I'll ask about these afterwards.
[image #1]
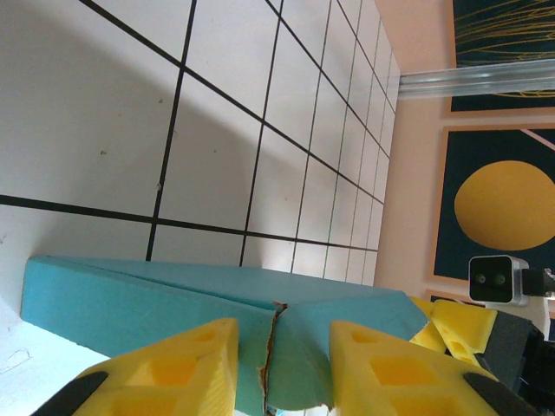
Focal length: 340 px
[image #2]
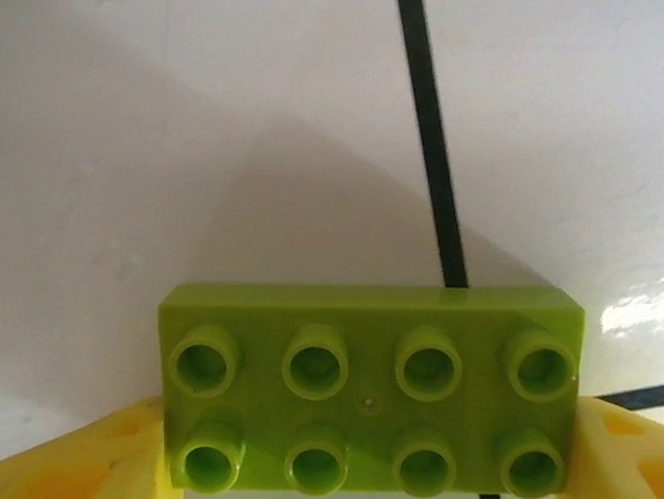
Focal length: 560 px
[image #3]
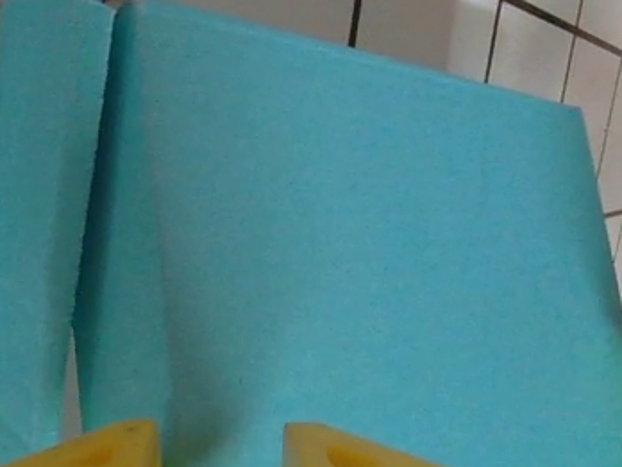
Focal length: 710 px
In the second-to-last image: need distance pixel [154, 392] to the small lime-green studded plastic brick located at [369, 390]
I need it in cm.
Approximately 3.9 cm.
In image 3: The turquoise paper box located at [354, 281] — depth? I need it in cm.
The turquoise paper box located at [354, 281] sits about 13.4 cm away.
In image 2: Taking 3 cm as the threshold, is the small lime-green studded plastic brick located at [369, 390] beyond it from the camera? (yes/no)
Yes.
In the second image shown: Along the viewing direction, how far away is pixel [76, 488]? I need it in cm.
6.7 cm or so.
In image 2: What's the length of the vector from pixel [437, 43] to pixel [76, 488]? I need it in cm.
They're about 7.6 cm apart.
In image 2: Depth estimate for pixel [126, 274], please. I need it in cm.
About 9.3 cm.
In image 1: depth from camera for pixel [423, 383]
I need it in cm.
Estimated at 6.4 cm.
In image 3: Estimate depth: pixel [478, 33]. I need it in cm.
Approximately 26.4 cm.
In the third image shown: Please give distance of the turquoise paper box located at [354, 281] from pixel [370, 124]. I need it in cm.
Straight line: 3.2 cm.
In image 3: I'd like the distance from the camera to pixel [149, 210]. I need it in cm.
10.1 cm or so.
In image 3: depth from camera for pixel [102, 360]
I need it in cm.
It's about 10.8 cm away.
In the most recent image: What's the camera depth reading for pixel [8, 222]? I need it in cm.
I'd estimate 10.8 cm.
